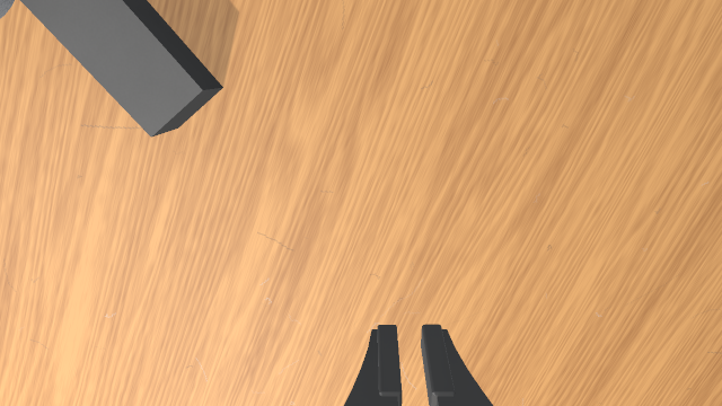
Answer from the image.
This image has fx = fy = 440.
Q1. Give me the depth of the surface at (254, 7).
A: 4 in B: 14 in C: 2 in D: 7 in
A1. D

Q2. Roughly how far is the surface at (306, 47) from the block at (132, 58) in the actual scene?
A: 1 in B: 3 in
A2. B

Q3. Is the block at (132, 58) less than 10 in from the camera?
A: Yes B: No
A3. A

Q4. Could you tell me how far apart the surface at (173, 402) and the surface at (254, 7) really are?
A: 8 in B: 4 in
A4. A

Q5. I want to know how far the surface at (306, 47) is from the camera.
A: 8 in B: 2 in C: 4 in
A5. A

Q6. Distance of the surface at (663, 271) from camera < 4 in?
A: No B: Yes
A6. A

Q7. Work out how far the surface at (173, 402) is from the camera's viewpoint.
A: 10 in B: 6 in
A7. A

